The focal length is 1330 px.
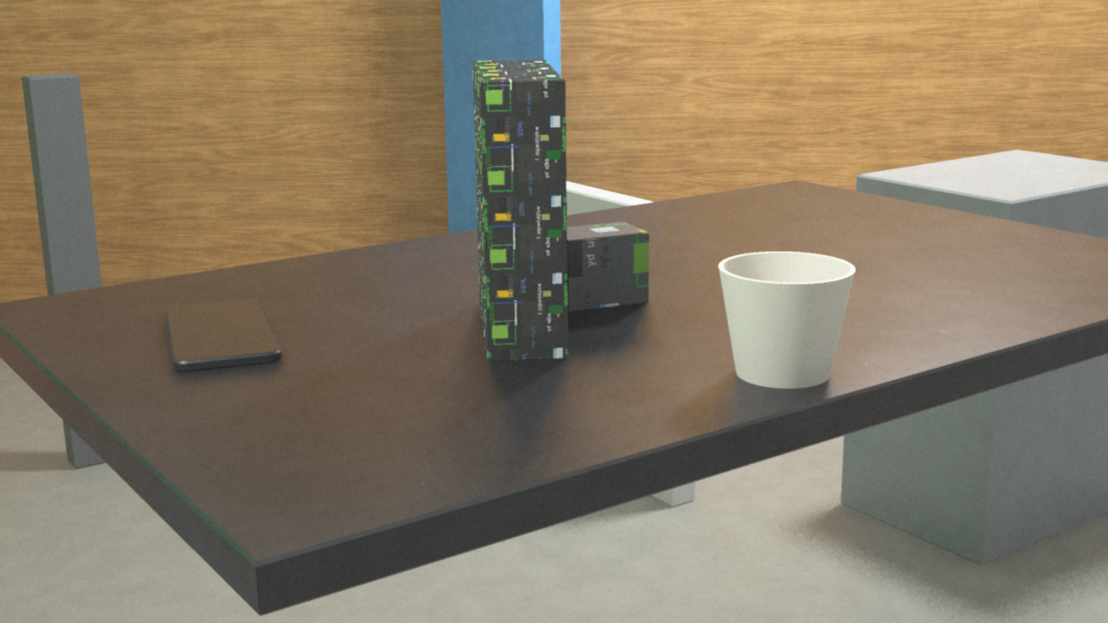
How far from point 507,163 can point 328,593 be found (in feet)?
1.165

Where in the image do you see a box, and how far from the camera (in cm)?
[607, 266], 108.7 cm

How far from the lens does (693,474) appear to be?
0.815 metres

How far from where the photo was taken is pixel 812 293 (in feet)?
2.839

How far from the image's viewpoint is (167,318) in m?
1.053

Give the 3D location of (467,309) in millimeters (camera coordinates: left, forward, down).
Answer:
(72, 1097, -2)

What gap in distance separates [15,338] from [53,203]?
1.835 metres

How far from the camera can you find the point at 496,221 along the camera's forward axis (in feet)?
3.060

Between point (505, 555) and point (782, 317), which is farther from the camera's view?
point (505, 555)

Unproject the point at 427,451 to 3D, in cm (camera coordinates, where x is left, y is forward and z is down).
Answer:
(7.6, 79.4, 8.4)

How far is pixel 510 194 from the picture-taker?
0.928 meters

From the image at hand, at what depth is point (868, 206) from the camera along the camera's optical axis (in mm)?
1489

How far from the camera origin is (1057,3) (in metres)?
3.830

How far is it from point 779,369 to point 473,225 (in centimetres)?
298.3

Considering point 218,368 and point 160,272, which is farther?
point 160,272

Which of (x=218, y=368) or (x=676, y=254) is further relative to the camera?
(x=676, y=254)

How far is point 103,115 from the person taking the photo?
387.3 cm

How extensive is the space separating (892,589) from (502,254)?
1602mm
